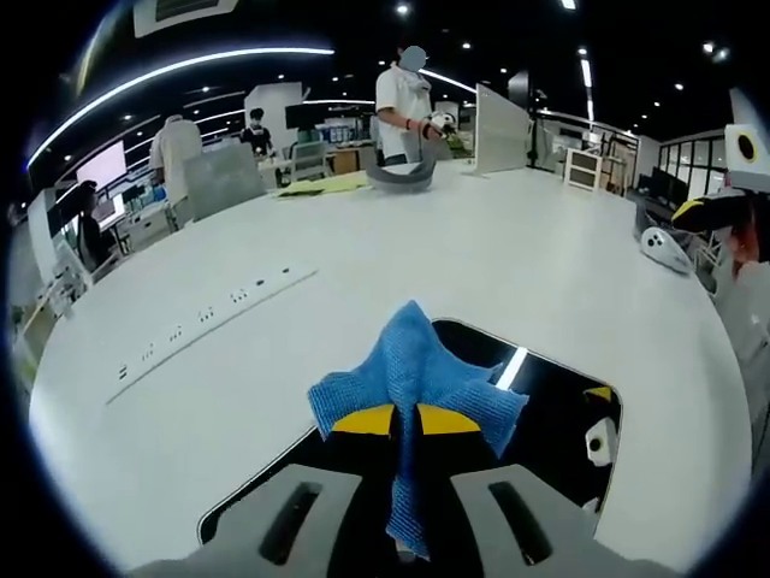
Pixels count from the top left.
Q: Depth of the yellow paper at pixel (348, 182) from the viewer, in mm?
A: I'd estimate 716 millimetres.
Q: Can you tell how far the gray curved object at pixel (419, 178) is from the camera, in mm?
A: The gray curved object at pixel (419, 178) sits about 543 millimetres away.
